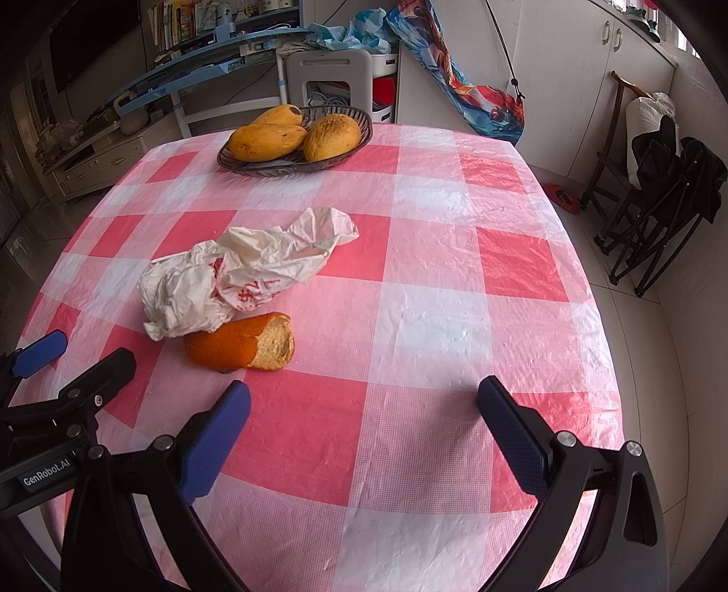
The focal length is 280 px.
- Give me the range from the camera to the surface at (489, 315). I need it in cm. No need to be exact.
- 13 cm
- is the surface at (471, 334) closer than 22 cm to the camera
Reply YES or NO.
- YES
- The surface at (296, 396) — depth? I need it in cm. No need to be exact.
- 11 cm
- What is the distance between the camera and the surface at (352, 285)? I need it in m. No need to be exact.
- 0.15 m
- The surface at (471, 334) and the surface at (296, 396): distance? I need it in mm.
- 85 mm
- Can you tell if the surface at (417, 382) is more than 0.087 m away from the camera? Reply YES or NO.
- YES
